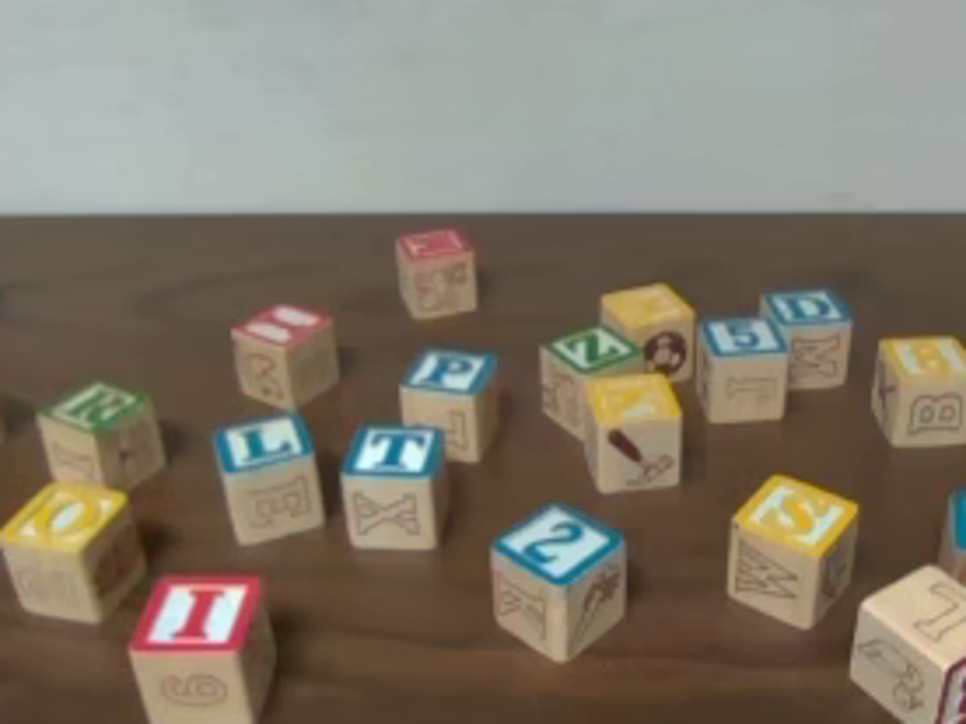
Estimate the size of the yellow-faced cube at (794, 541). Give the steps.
Actual size ≈ 4.2 cm
Edges: (765, 614), (817, 488)
Size in pixels = √((817 − 765)² + (614 − 488)²) = 136 px
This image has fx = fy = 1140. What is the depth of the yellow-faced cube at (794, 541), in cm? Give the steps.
Depth = focal length × actual size ÷ size in pixels = 1140 × 4.2 ÷ 136 = 35.2 cm
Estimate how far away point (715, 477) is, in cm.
41.7
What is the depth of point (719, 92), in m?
0.592
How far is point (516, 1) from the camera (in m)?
0.571
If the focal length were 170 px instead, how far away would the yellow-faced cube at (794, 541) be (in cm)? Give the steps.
Depth = focal length × actual size ÷ size in pixels = 170 × 4.2 ÷ 136 = 5.2 cm
